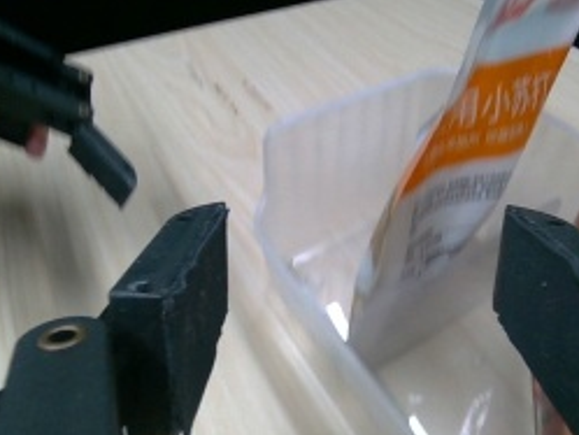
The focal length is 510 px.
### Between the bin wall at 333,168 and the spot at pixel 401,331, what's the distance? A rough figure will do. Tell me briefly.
Straight line: 9cm.

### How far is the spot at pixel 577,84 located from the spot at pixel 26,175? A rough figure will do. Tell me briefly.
Just about 45cm.

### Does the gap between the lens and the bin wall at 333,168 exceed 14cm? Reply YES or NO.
YES

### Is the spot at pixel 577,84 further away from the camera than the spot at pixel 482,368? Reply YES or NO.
YES

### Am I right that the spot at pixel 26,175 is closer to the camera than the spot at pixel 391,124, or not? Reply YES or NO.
NO

